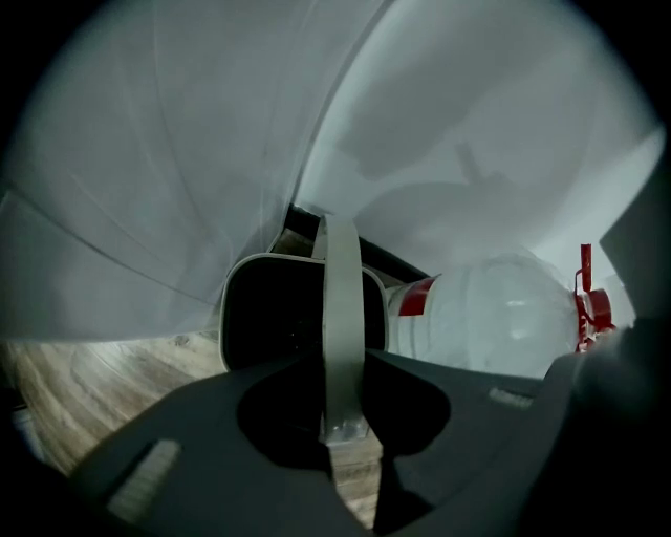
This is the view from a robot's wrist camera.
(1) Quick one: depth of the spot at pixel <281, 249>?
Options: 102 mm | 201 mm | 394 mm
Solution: 394 mm
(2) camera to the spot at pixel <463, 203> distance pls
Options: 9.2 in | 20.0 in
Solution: 9.2 in
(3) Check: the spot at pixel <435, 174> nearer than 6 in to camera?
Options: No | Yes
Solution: No
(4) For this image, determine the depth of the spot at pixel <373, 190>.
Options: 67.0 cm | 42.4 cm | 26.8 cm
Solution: 26.8 cm
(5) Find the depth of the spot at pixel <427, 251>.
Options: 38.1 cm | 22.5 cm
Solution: 38.1 cm
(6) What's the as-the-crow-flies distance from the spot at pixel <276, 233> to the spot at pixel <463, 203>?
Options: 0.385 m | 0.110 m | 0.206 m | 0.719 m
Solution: 0.385 m
